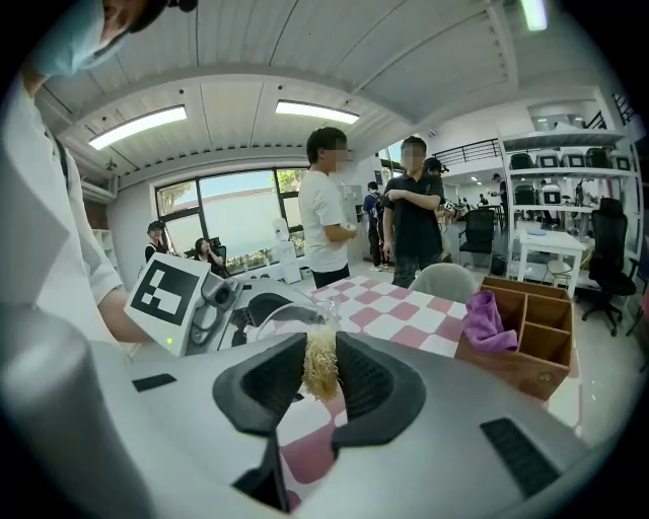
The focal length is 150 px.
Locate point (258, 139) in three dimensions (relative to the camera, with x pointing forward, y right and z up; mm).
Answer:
(2433, -1250, 2286)

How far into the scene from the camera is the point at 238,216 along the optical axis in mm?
3065

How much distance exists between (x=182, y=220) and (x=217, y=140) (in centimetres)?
177.6

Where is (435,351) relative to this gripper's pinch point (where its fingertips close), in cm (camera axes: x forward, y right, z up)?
(13.1, 23.5, -13.8)

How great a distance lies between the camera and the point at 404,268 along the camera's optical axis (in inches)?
41.63

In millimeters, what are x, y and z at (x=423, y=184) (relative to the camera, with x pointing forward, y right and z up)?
(880, 691, 488)

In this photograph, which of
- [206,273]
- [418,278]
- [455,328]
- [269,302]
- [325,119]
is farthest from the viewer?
[325,119]

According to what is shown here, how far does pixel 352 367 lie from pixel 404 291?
0.489 metres

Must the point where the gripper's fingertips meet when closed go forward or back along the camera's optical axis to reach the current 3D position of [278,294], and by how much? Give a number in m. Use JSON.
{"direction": "forward", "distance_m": 0.068}

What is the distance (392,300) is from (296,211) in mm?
3515

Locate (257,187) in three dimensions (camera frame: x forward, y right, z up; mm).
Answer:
(3168, -1483, 1582)

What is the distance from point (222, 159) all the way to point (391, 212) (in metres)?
3.277

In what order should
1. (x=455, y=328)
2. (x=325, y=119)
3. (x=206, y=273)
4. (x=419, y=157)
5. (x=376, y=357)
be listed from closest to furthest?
1. (x=376, y=357)
2. (x=206, y=273)
3. (x=455, y=328)
4. (x=419, y=157)
5. (x=325, y=119)

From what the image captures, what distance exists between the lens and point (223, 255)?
2.611m

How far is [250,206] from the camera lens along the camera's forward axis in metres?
3.159

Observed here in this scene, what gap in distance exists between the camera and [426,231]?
94.7cm

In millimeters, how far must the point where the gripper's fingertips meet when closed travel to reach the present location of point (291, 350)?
24

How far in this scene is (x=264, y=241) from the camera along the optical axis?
11.020 ft

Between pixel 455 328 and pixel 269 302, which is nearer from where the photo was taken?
pixel 269 302

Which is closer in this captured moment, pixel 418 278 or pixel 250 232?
pixel 418 278

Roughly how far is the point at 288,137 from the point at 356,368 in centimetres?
361.7

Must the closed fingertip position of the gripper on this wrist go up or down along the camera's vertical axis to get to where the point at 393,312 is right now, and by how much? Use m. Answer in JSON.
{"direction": "down", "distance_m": 0.107}

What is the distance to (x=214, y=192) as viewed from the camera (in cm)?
278.0

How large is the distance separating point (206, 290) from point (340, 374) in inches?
5.48

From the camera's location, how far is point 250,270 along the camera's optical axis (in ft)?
10.543

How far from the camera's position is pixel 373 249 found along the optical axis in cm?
294.1

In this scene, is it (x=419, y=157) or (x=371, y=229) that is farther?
(x=371, y=229)
